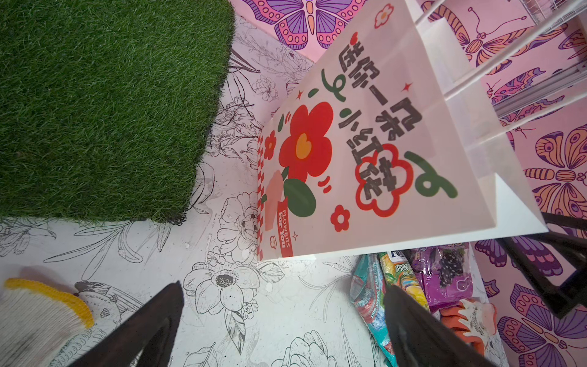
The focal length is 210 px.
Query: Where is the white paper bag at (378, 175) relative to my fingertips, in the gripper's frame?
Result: right 0.072 m, up 0.021 m, forward 0.078 m
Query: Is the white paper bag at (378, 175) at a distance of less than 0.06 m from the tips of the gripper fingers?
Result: no
